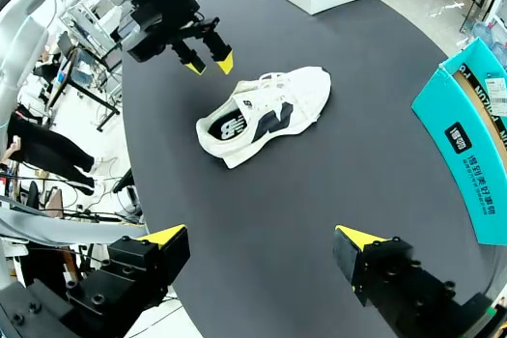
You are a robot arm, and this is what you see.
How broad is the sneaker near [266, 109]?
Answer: 0.118m, roughly.
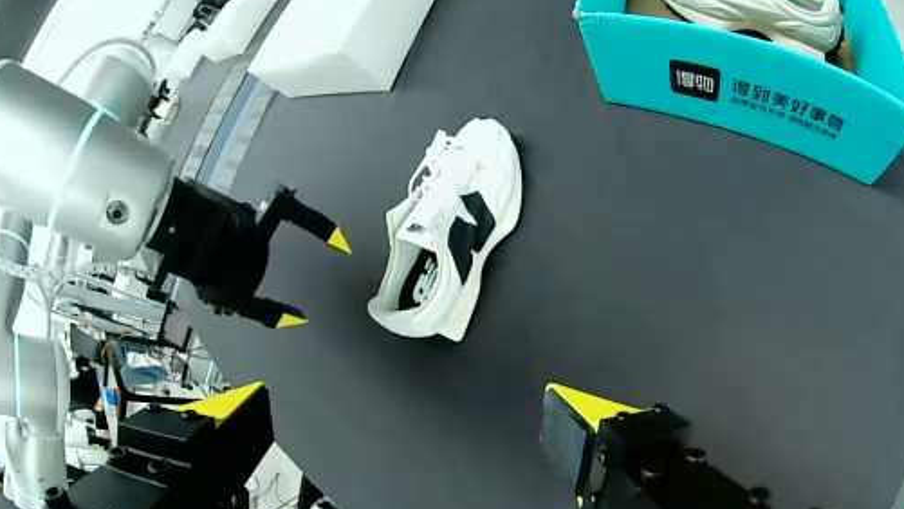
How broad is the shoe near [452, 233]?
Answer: 0.127m, roughly.
